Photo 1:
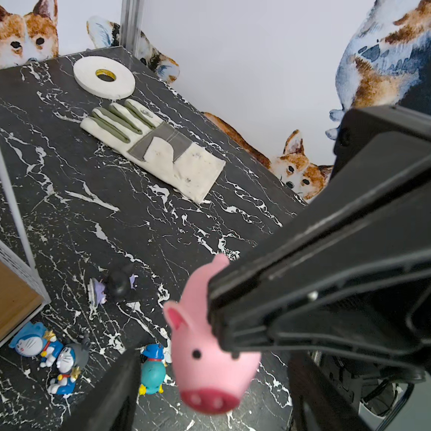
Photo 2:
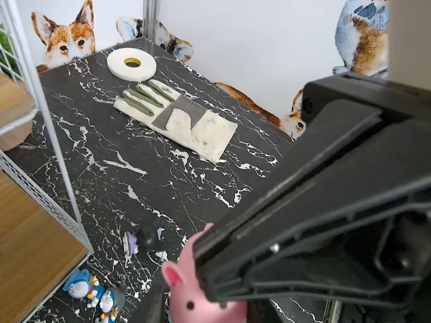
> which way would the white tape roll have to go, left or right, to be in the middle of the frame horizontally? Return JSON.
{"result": "right"}
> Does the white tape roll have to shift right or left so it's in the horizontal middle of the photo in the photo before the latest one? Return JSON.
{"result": "right"}
